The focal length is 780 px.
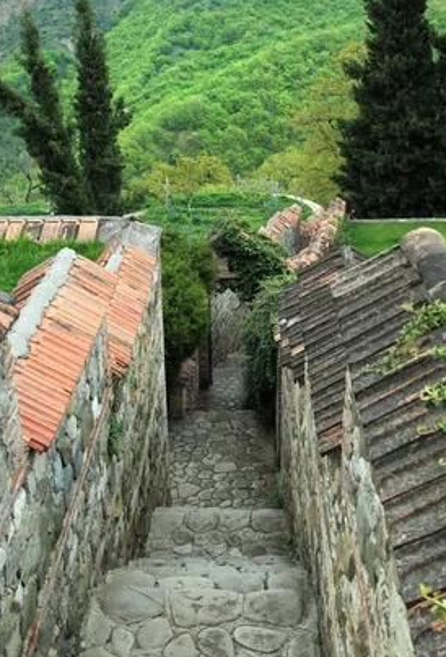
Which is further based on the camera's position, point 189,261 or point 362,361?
point 189,261

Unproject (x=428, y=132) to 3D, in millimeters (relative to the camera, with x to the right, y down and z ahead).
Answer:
(5418, -5153, 20717)

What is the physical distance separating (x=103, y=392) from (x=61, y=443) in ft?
3.88

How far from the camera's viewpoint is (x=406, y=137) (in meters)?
21.0

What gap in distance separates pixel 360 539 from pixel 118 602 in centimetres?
250

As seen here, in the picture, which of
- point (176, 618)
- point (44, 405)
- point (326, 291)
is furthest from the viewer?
point (326, 291)

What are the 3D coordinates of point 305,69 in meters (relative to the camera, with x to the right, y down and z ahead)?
(4.31, -13.62, 41.42)

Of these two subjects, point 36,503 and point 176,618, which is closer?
point 36,503

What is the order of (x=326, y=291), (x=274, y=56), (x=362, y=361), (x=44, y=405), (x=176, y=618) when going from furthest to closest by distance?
1. (x=274, y=56)
2. (x=326, y=291)
3. (x=176, y=618)
4. (x=44, y=405)
5. (x=362, y=361)

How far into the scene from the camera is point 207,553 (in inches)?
296

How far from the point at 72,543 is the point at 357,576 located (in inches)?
77.3

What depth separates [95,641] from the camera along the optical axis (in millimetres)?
4553

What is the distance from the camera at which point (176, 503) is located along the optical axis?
10496mm

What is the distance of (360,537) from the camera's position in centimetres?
296

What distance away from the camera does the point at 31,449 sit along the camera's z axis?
11.9 feet

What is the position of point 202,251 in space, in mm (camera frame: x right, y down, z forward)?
(-362, -1370, 13892)

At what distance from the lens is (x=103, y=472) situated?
17.8 feet

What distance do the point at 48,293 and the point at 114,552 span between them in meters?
2.11

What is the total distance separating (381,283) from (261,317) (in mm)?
8036

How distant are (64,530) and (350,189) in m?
20.0

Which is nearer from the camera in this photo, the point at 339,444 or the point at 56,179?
the point at 339,444

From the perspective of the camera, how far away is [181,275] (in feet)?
41.6

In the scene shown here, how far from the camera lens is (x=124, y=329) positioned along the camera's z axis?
628cm
